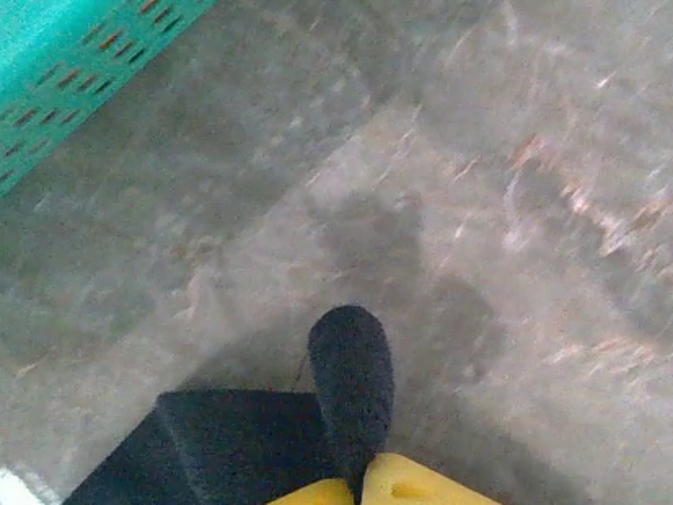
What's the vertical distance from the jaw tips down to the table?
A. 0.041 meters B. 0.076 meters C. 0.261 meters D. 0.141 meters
B. 0.076 meters
